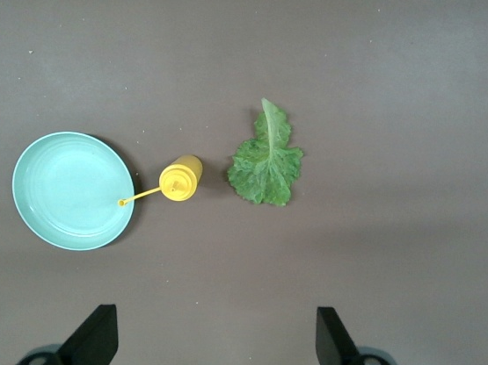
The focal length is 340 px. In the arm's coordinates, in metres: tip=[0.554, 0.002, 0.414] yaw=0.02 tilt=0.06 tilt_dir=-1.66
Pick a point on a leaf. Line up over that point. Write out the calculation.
Leaf: at (264, 169)
Spot straight below the gripper: (235, 183)
Offset right in the image: about 0.047 m
Offset up in the image: about 0.024 m
Image right, in the arm's axes = (cos(yaw), sin(yaw)) = (cos(0.02), sin(0.02)) = (1.000, 0.020)
Image up, in the arm's axes = (-sin(yaw), cos(yaw)) = (-0.020, 1.000)
Move = offset right * image right + offset up * image up = 0.047 * (1.000, 0.020) + 0.024 * (-0.020, 1.000) = (0.047, 0.025) m
Goal = tip + move = (0.554, 0.002) + (0.047, 0.025) = (0.601, 0.027) m
Distance to move = sqrt(0.047^2 + 0.025^2) = 0.053 m
Lined up already (within 0.02 m)? 0.053 >= 0.02, so no
